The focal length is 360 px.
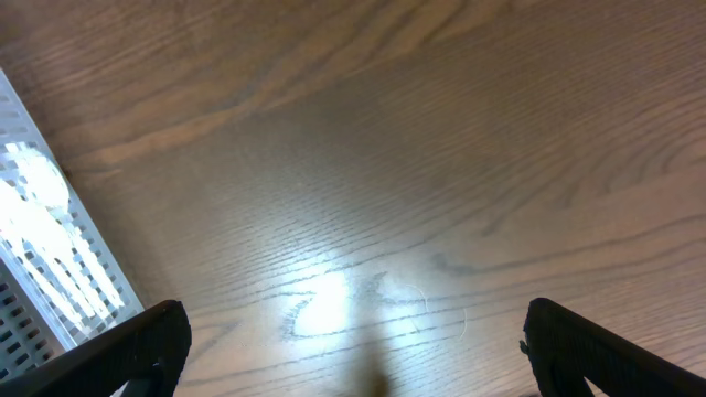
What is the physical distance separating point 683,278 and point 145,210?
521mm

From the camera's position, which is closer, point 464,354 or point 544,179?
point 544,179

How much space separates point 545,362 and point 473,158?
249 millimetres

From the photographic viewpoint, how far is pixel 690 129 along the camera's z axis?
0.304 metres

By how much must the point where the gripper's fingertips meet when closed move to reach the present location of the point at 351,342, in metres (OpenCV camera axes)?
(0.002, 0.117, 0.278)

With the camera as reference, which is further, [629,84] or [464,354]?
[464,354]

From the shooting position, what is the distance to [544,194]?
0.323 meters

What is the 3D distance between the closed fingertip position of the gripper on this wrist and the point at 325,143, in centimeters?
23.5

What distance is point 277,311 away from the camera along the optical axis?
36.4cm

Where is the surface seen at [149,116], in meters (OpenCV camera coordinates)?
(-0.175, -0.070, 0.311)

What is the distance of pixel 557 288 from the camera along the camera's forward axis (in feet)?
1.149

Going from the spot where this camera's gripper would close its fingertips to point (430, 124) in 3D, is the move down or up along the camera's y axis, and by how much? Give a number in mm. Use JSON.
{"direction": "up", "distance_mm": 97}

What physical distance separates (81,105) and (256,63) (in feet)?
0.528

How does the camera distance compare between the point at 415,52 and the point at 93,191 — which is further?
the point at 93,191

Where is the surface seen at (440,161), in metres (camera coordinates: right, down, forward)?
(0.080, -0.031, 0.317)

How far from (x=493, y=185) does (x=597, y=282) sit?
14.9cm

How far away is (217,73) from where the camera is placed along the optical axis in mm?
300

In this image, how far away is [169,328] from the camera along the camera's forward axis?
87 millimetres

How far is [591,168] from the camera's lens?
0.315 m

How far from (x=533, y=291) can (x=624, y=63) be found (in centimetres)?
21.7

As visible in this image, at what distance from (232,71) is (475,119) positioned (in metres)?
0.210

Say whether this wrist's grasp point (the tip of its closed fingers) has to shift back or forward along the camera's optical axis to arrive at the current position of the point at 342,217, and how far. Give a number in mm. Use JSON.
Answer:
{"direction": "forward", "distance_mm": 239}

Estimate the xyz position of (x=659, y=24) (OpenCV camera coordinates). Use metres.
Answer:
(0.246, -0.137, 0.282)

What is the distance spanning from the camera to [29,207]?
0.310 m

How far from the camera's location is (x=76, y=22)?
29.1 centimetres
